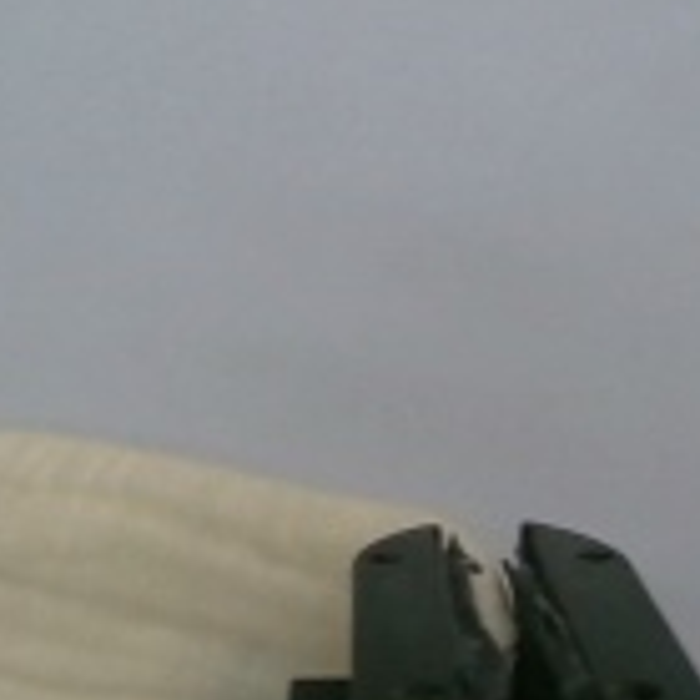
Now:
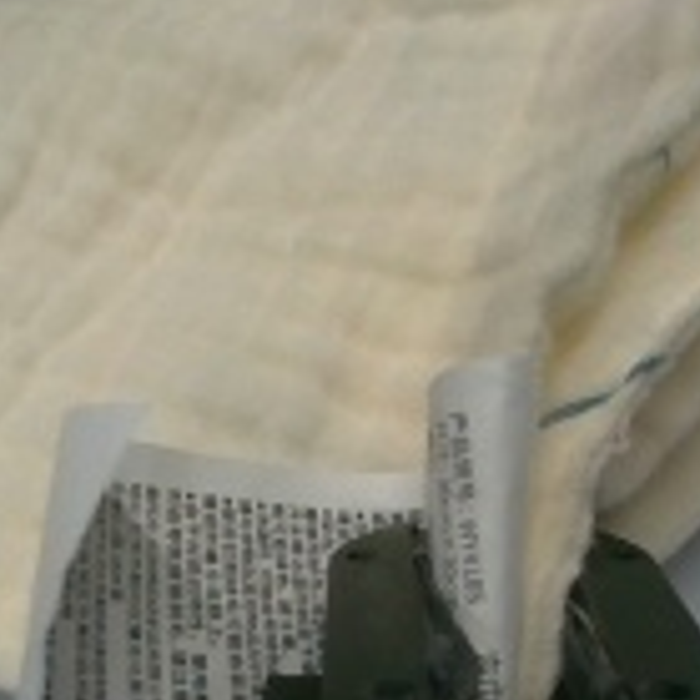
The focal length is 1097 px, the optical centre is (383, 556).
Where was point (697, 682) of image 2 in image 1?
on the gripper
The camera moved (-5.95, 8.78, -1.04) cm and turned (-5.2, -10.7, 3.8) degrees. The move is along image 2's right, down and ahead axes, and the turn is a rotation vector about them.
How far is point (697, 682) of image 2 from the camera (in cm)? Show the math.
In image 1: it moves with the camera, so can't triangulate
Estimated depth ≈ 7.6 cm
